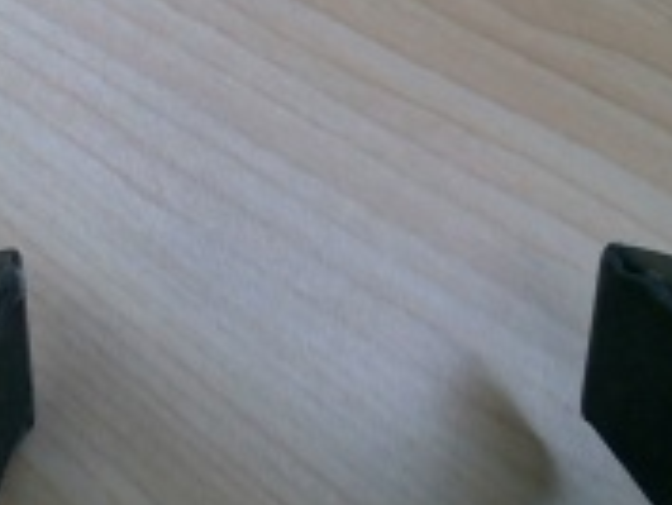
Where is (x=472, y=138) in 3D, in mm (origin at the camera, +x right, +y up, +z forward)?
(22, 19, 137)

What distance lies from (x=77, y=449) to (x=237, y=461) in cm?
2.1

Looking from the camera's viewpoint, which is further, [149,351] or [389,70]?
[389,70]

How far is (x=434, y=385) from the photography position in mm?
120

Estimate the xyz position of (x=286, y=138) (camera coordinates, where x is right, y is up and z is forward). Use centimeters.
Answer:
(-0.8, 1.8, 13.0)

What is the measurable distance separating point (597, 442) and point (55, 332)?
7.8 cm

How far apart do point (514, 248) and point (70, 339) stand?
6.8 centimetres

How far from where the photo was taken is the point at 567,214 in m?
0.14

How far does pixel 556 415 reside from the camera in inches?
4.84

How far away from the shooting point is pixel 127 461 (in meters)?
0.11

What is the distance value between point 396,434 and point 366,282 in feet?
0.07

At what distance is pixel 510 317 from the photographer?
0.416ft

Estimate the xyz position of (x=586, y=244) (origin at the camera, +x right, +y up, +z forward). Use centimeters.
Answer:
(3.9, 0.1, 13.5)

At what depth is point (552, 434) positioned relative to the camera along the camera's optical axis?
0.398 feet

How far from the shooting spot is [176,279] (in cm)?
11.7

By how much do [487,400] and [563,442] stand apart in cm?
1.2

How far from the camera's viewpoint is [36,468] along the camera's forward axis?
10.3cm

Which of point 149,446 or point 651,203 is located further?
point 651,203

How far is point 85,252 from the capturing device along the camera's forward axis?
115mm

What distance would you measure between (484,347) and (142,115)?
62mm
